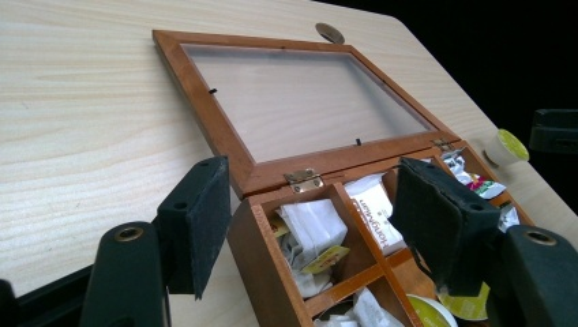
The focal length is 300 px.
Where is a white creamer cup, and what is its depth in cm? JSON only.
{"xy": [505, 150], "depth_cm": 39.1}
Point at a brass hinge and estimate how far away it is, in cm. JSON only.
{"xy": [306, 180], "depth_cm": 19.0}
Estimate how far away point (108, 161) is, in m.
0.194
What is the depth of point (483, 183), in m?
0.288
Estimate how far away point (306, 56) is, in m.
0.367
